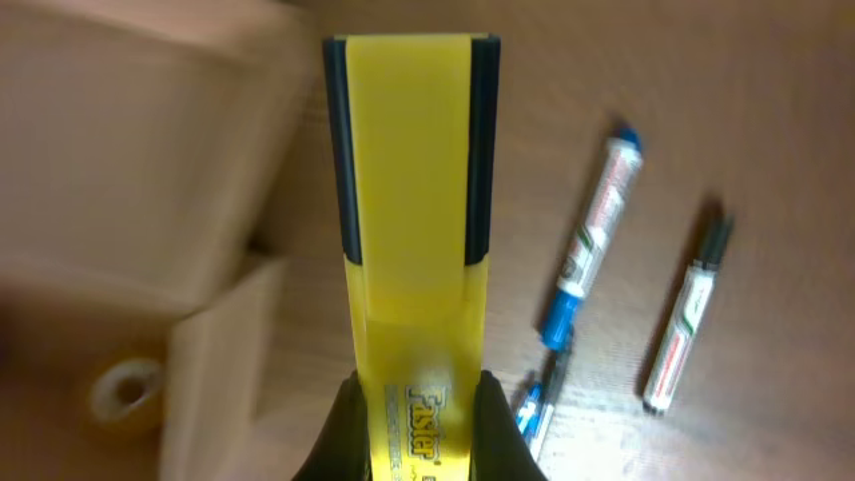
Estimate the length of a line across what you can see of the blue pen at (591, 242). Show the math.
Real span ≈ 15.1 cm
Edges: (553, 350), (632, 130)
Span in pixels = sqrt((632 - 553)^2 + (350 - 130)^2) = 234 px
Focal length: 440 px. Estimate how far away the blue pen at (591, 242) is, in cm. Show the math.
Depth = focal length * real span / span in pixels = 440 * 15.1 / 234 = 28.4 cm
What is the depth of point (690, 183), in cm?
27.5
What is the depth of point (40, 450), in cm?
24.4
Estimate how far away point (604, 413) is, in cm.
31.1
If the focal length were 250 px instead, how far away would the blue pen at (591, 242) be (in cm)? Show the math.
Depth = focal length * real span / span in pixels = 250 * 15.1 / 234 = 16.1 cm
